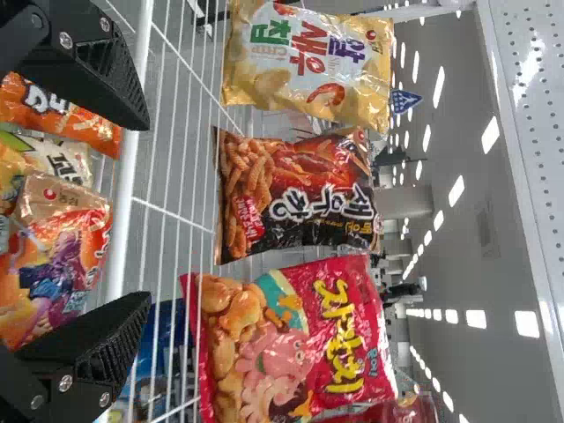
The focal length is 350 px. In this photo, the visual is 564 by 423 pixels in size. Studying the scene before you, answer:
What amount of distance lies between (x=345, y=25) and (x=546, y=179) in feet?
1.071

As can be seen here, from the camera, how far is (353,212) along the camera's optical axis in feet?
1.374

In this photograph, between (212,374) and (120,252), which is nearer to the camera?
(120,252)

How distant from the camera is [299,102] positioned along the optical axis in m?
0.449

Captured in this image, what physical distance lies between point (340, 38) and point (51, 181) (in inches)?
15.81

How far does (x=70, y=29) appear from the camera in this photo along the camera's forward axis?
0.351ft

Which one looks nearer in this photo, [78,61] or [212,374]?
[78,61]

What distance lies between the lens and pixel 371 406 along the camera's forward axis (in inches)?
14.59

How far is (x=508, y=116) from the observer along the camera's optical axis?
43.5 centimetres

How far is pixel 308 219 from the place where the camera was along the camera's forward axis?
41.6 centimetres

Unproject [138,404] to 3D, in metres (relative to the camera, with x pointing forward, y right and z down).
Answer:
(0.380, -0.163, 0.217)

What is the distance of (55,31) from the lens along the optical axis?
101 millimetres

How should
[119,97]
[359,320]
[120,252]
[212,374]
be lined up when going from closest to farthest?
[119,97] → [120,252] → [212,374] → [359,320]

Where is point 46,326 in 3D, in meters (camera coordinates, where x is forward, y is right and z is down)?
(0.420, -0.293, 0.143)

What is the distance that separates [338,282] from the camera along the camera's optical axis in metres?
0.408

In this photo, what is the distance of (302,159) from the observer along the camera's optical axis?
42.9 cm

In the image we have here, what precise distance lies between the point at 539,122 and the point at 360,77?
230mm

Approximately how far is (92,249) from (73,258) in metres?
0.026

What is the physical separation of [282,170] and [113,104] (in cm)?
27.4

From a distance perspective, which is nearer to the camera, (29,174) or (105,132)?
(29,174)

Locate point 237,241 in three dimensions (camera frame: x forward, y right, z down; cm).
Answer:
(38.7, -5.4, 3.5)

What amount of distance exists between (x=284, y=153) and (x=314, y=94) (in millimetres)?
91

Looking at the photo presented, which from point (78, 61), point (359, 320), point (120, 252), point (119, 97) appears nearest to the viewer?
point (78, 61)
